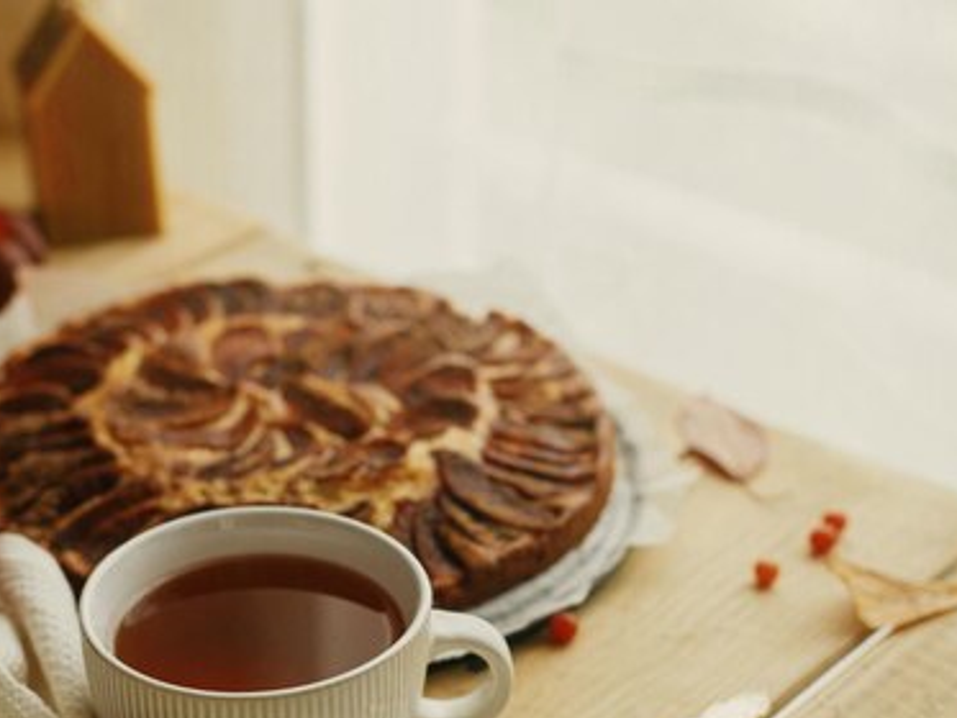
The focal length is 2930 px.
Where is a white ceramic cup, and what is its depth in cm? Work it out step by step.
Position in the image: (286, 711)
Edges: (85, 624), (511, 670)
Size in pixels = √((511 − 85)² + (670 − 624)²) = 428 px
Real size ≈ 13.1 cm
Depth = focal length × real size ÷ size in pixels = 2930 × 13.1 ÷ 428 = 89.7 cm
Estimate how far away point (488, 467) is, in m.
1.050
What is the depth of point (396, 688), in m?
0.888
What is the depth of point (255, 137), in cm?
152.6
